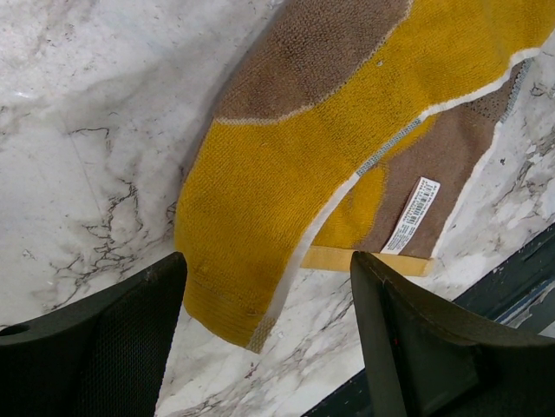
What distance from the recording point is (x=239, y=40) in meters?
0.165

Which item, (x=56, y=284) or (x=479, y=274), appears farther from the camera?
(x=479, y=274)

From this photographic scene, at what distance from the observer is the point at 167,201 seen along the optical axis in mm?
184

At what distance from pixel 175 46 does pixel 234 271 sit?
101mm

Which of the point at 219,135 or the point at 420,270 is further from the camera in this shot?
the point at 420,270

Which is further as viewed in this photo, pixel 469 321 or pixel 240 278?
pixel 240 278

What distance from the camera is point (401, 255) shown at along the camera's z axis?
247 mm

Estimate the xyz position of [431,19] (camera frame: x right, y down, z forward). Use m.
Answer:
(0.074, -0.091, 0.179)

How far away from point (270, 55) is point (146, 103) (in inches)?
2.29

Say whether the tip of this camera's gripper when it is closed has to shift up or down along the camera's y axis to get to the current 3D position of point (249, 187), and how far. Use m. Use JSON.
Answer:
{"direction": "up", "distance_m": 0.030}

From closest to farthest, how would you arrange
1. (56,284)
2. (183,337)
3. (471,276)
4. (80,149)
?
(80,149) → (56,284) → (183,337) → (471,276)

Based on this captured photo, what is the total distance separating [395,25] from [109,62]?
12.7 cm

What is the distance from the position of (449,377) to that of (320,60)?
0.145m

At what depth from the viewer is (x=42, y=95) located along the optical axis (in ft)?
0.491

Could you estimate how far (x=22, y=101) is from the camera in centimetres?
14.8

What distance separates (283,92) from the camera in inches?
6.76

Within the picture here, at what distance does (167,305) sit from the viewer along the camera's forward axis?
0.407 feet

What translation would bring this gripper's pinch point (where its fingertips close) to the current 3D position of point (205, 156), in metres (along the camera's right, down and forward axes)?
(-0.029, -0.044, 0.022)

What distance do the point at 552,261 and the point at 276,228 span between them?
0.281 m

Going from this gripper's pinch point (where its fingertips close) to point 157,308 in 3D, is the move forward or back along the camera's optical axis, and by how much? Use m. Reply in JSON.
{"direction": "back", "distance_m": 0.035}

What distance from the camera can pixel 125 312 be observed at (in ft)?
0.301

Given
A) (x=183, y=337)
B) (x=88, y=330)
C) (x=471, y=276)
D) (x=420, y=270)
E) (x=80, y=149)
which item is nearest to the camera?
(x=88, y=330)

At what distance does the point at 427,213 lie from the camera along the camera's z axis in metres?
0.237

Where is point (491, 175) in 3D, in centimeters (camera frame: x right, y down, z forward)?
(14.5, -2.3, 25.1)

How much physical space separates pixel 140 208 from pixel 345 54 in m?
0.120

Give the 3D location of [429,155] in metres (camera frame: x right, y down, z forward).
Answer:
(0.090, -0.031, 0.220)

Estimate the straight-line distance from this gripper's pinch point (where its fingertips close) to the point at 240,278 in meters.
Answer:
0.032
